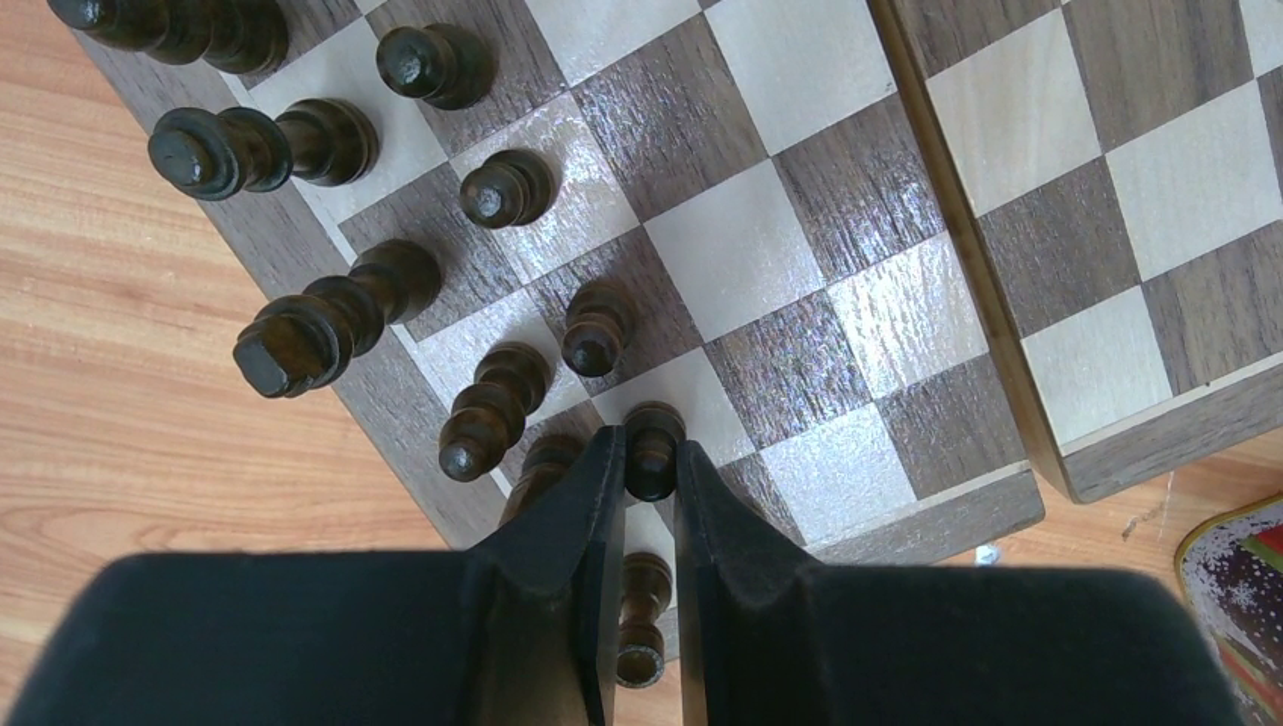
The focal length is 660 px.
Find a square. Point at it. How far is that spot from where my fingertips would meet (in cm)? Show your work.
Where the fingertips would meet: pixel (649, 451), depth: about 14.9 cm
Square: pixel (728, 238), depth: about 14.1 cm
Ahead = object depth - fingertip depth = 14.1 - 14.9 = -0.8 cm
Right of the fingertips: about 1.7 cm
Down from the fingertips: about -4.7 cm
Distance = sqrt(ahead^2 + right^2 + down^2) = sqrt((-0.8)^2 + 1.7^2 + (-4.7)^2) = 5.1 cm
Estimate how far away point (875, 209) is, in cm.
13.7
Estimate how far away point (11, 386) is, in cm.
18.6
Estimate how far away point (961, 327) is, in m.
0.146
